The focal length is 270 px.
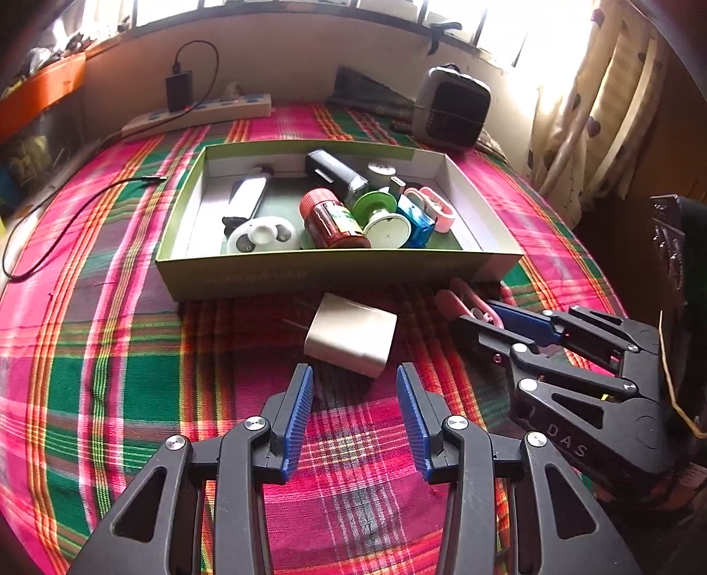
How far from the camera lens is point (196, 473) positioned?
60 mm

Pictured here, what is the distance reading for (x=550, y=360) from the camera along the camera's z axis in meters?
0.098

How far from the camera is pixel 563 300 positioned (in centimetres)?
21.1

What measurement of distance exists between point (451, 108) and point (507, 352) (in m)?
0.365

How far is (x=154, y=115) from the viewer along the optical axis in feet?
0.899

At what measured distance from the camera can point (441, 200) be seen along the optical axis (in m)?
0.220

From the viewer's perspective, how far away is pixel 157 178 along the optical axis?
201 mm

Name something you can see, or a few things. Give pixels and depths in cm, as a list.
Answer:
- white USB charger (351,340): 12.7 cm
- pink clip (459,301): 15.6 cm

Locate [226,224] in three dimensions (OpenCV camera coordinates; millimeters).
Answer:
(-90, -55, 174)

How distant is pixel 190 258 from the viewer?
0.114 meters

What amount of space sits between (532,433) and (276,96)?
1.882ft

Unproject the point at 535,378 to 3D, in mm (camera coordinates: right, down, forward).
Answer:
(81, 34, 98)

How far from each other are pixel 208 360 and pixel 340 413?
0.073 meters

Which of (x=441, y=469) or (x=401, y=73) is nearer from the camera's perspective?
(x=441, y=469)

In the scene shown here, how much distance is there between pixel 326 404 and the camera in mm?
126

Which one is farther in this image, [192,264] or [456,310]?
[456,310]

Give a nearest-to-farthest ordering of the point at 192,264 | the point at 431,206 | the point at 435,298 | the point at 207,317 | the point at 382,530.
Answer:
the point at 382,530 → the point at 192,264 → the point at 207,317 → the point at 435,298 → the point at 431,206

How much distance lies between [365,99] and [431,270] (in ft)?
1.432
